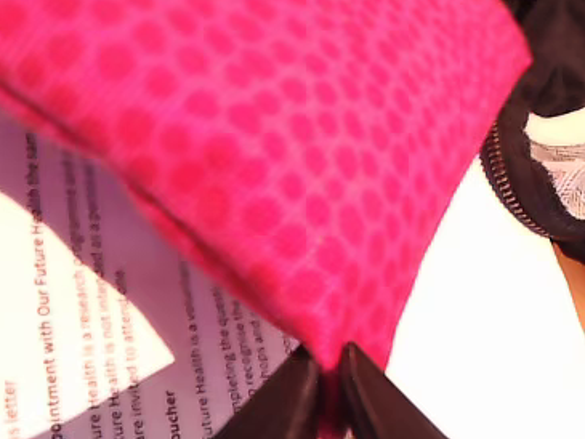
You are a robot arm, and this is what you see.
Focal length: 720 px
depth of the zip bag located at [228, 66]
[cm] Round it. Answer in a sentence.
In camera coordinates, the zip bag located at [228, 66] has a depth of 13 centimetres.
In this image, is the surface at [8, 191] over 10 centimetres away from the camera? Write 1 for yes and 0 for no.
1
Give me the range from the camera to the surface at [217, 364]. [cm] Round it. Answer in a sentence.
The surface at [217, 364] has a depth from the camera of 17 centimetres.
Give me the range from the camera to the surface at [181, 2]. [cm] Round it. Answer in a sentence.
In camera coordinates, the surface at [181, 2] has a depth of 13 centimetres.
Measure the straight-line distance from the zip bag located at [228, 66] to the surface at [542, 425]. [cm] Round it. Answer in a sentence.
The real-world distance between the zip bag located at [228, 66] and the surface at [542, 425] is approximately 17 centimetres.
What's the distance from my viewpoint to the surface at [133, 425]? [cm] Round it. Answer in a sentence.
From where the picture was taken, the surface at [133, 425] is about 16 centimetres away.
